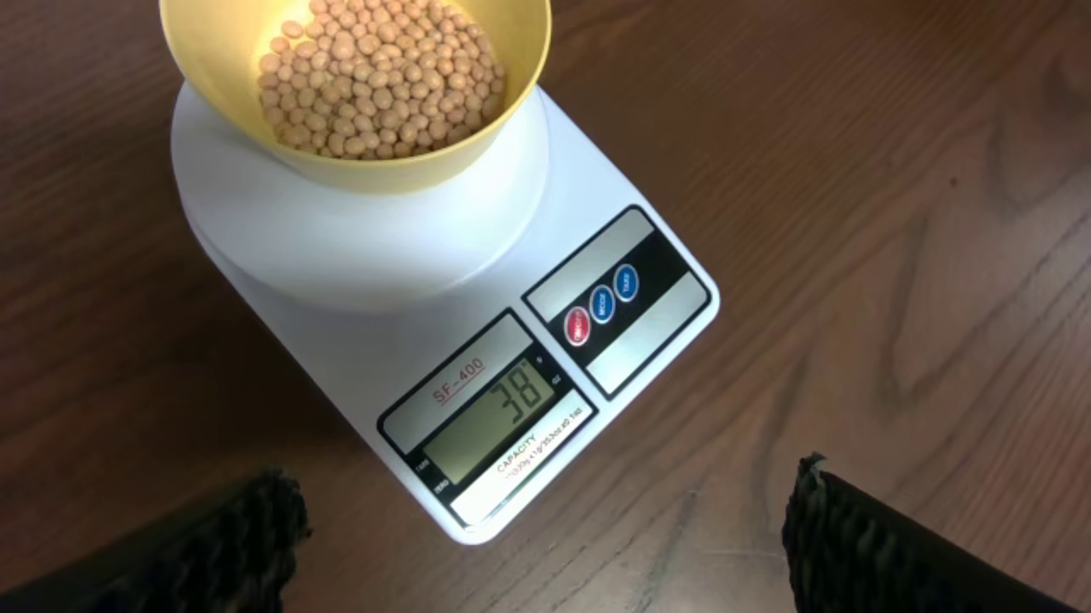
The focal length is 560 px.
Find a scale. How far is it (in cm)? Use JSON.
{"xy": [483, 303], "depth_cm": 21.7}
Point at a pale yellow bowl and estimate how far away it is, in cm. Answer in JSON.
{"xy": [217, 31], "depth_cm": 18.1}
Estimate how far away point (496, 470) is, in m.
0.207
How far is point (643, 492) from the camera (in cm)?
22.9
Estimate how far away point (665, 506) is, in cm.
22.9
